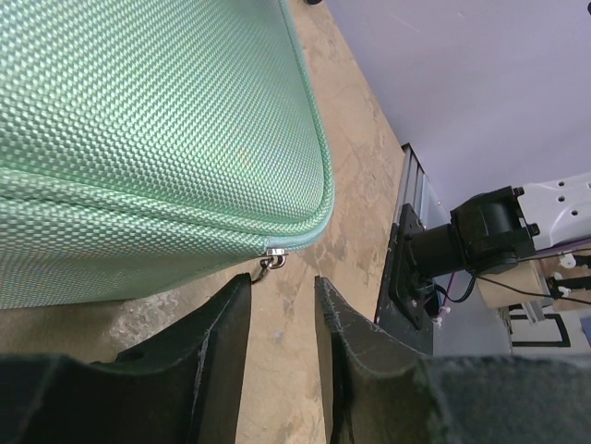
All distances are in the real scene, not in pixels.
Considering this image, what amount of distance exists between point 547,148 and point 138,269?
74.3 cm

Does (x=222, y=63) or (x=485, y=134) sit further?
(x=485, y=134)

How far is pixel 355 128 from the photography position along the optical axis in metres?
0.504

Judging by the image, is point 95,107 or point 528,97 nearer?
point 95,107

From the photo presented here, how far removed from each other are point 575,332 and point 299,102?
2311mm

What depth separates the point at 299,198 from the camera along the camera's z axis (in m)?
0.131

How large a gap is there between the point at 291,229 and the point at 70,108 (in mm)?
72

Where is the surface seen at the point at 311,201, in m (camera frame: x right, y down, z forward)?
(0.004, -0.009, 0.138)

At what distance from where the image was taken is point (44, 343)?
0.140 metres

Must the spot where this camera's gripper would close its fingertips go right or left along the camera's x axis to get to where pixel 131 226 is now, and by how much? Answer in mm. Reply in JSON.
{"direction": "left", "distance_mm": 33}

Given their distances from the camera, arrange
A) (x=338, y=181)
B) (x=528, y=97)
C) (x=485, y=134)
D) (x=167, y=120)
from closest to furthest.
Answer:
(x=167, y=120) → (x=338, y=181) → (x=528, y=97) → (x=485, y=134)

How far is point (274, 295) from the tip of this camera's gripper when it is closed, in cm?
11.3

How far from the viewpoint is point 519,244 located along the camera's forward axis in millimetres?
384

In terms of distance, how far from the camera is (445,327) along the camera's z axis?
52.1 centimetres

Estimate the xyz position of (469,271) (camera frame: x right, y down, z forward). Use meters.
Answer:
(0.202, 0.056, 0.430)

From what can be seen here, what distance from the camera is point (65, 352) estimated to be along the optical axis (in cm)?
14.4

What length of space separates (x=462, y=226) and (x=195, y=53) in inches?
15.50

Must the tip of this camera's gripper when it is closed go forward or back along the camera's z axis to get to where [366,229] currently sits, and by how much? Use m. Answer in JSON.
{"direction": "forward", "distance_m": 0.275}

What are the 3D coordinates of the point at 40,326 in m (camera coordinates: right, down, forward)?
(-0.103, 0.040, 0.140)

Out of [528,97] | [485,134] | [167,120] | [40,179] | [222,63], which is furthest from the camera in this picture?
[485,134]

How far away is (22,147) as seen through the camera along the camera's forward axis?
69mm

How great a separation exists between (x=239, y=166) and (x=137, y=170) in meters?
0.032

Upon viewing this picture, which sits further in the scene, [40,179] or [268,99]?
[268,99]

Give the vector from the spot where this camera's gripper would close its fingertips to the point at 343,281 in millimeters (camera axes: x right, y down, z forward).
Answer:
(48, 29, 194)

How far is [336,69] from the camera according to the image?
0.520 metres

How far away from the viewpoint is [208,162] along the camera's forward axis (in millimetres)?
100

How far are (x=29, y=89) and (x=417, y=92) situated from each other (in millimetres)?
665
